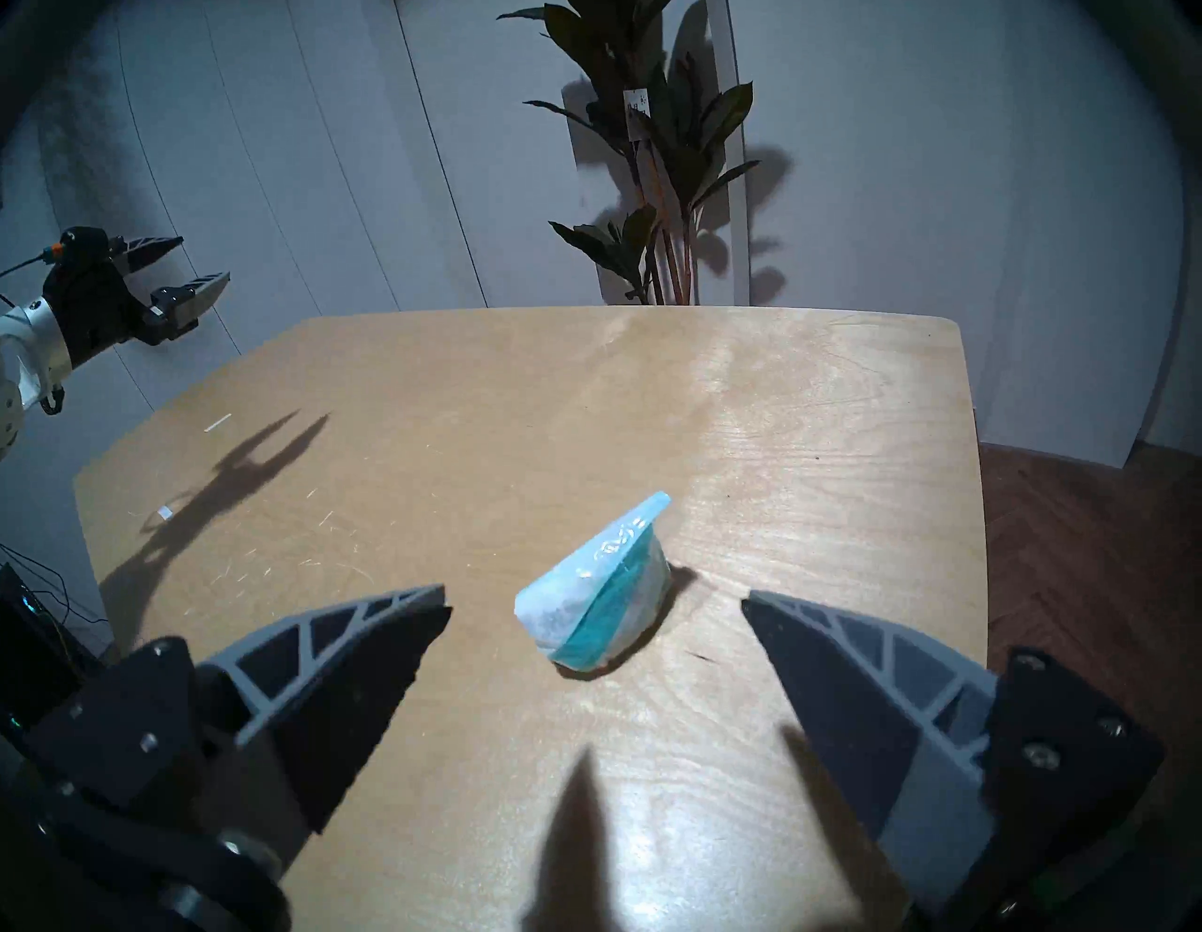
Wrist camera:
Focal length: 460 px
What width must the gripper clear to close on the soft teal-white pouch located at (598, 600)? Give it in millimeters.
approximately 47 millimeters
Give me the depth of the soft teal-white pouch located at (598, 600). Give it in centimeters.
approximately 19.1 centimeters
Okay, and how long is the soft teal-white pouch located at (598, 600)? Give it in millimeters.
approximately 68 millimeters
